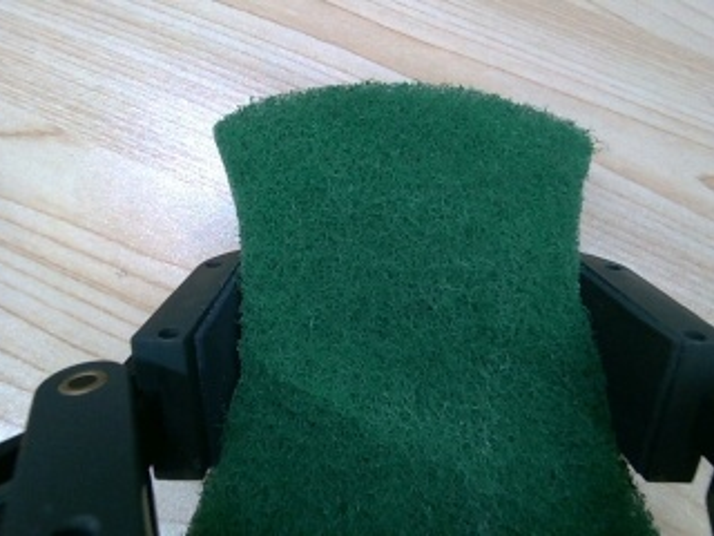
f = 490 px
Find the distance between the surface at [489, 251] and the surface at [324, 443].
About 4 cm.
Could you estimate how much farther the surface at [54, 262] is from the camera than the surface at [489, 251]?
About 4 cm.
The surface at [451, 280]: less than 16 cm from camera? True or false?
True.
How much distance lies between the surface at [54, 262] and the surface at [614, 284], point to point?
About 12 cm.
Next, the distance between the surface at [451, 280] and the surface at [619, 249].
About 7 cm.
